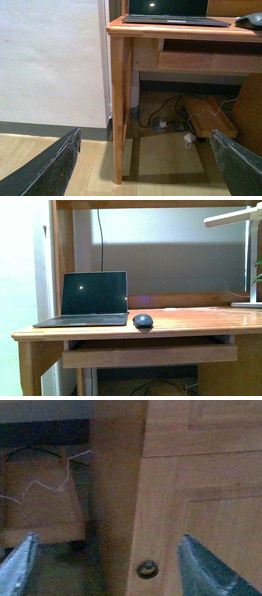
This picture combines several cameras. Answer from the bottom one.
Query: Give the depth of the door knob seen at (148, 570) relative to the camera.
a: 142.5 cm b: 71.3 cm
Result: b
Query: Compute the depth of the point at (128, 563) in camera coordinates.
a: 258.1 cm b: 71.1 cm c: 135.5 cm d: 491.8 cm
Result: b
Query: What's the camera depth reading for the point at (227, 494)?
a: 42.8 cm b: 63.9 cm
Result: b
Query: In this photo, does the point at (199, 434) lie less than 90 cm from the point the shot was taken from?
a: Yes b: No
Result: a
Query: what is distance of the point at (243, 524) to the camera
a: 31.9 cm b: 21.7 cm c: 69.4 cm d: 47.1 cm
Result: c
Query: From the viewpoint of this shot, is the point at (62, 531) under 73 cm away?
a: No b: Yes
Result: a
